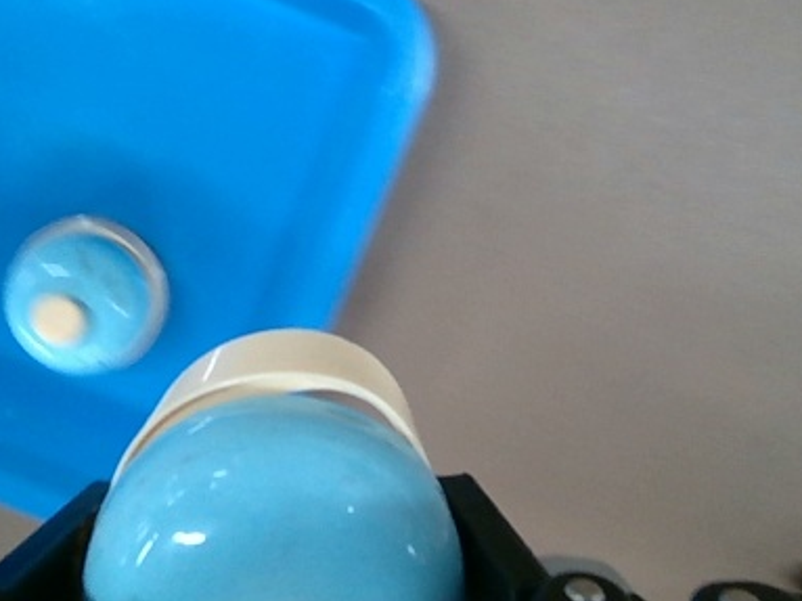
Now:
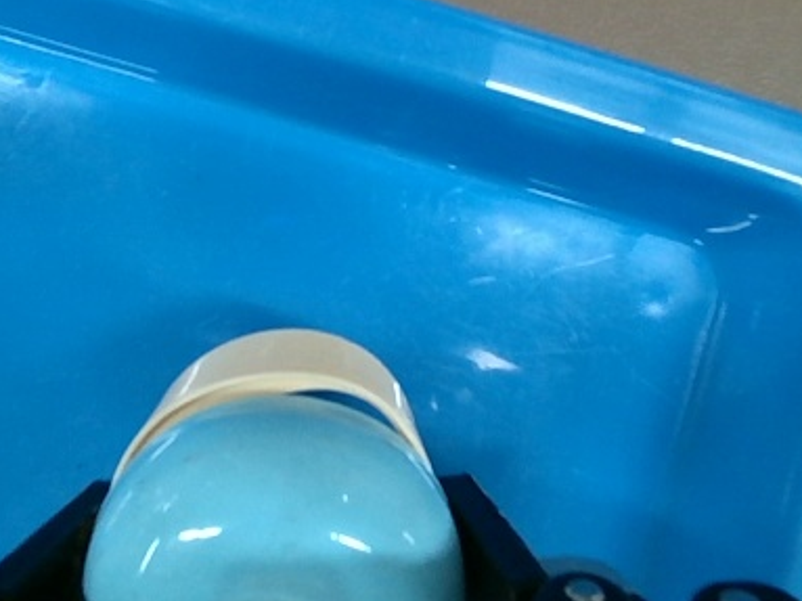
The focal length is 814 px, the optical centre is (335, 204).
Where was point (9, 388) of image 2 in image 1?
[17, 73]
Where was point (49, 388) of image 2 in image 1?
[35, 75]
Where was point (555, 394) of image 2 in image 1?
[279, 107]
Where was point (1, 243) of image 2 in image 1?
[17, 1]
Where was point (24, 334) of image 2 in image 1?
[25, 47]
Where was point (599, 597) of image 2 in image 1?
on the gripper
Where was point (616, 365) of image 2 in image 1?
[311, 95]
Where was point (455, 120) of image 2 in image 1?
out of view
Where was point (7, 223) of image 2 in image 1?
out of view
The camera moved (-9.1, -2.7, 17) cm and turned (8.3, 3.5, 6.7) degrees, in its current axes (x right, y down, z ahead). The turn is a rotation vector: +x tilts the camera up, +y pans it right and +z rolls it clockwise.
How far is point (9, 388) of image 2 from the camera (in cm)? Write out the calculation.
Match in image 1: (17, 73)
Lens distortion: small
Without the rotation = (17, 73) rotated by (-8.3, -3.5, -6.7) degrees = (-45, 231)
Shift in y = 231 - 388 = -157 px
Pixels from centre = 231 - 204 = 27 px
Depth = (focal length × move down - pixels from centre × move ahead) / shift = (814 × (-2.7) - 27 × 17) / (-157) = (-2197.8 - 459) / (-157) = -2656.8 / (-157) = 16.9 cm
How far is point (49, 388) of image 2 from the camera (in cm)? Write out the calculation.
Match in image 1: (35, 75)
Lens distortion: small
Without the rotation = (35, 75) rotated by (-8.3, -3.5, -6.7) degrees = (-26, 231)
Shift in y = 231 - 388 = -157 px
Pixels from centre = 231 - 204 = 27 px
Depth = (focal length × move down - pixels from centre × move ahead) / shift = (814 × (-2.7) - 27 × 17) / (-157) = (-2197.8 - 459) / (-157) = -2656.8 / (-157) = 16.9 cm
